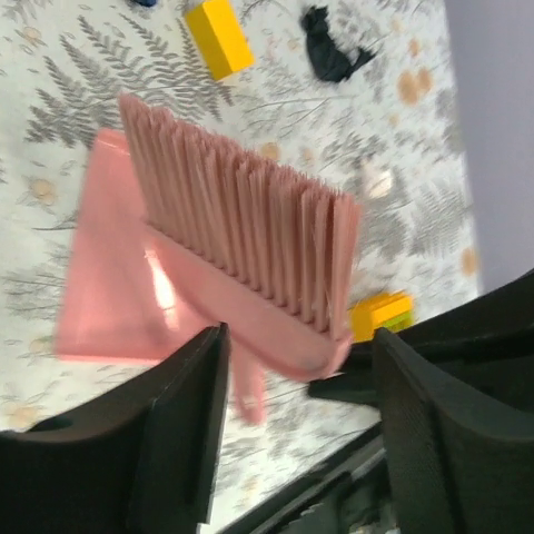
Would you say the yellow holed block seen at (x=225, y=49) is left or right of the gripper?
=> Left.
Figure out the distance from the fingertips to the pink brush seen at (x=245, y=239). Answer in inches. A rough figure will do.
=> 2 in.
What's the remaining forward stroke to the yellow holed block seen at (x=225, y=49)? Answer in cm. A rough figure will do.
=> 26 cm.
